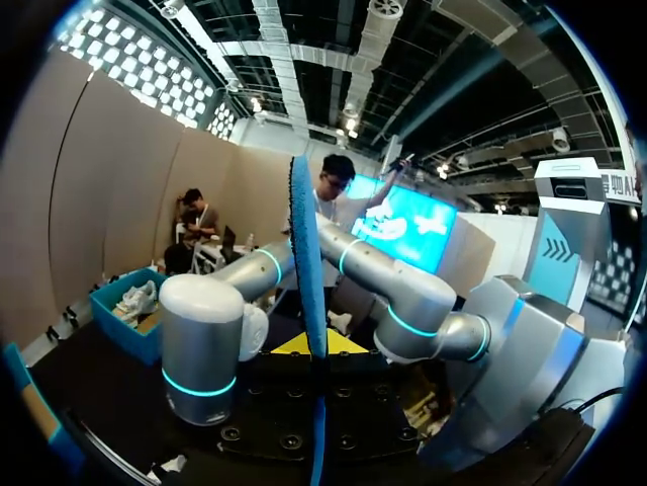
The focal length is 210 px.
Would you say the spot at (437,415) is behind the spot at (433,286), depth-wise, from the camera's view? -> yes
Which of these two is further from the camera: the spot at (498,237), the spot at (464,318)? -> the spot at (498,237)
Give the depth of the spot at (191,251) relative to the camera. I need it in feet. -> 6.7 ft
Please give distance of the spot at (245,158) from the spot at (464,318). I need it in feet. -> 9.2 ft
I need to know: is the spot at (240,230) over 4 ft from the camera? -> yes
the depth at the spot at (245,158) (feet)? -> 8.1 ft
